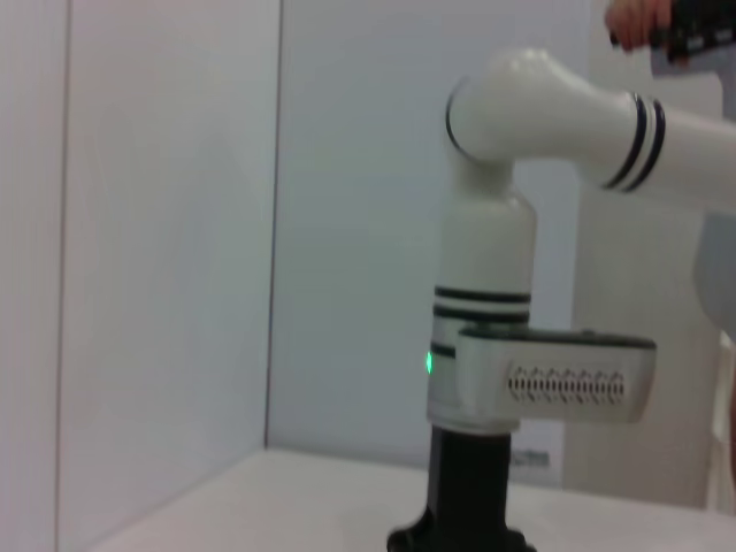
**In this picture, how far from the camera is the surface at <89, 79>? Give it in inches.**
23in

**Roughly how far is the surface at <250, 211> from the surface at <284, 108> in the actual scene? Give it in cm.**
17cm

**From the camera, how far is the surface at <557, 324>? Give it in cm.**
89cm

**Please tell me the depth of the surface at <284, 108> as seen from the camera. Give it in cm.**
95cm

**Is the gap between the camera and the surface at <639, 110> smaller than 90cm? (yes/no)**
yes

